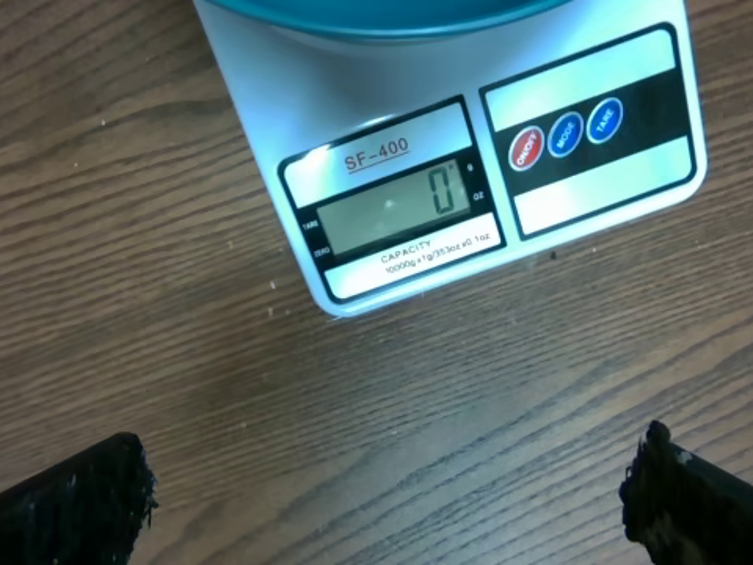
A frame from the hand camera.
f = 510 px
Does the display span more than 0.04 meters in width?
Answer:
No.
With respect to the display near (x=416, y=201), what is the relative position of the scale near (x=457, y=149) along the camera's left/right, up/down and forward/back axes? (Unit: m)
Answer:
0.014 meters to the right / 0.017 meters up / 0.005 meters back.
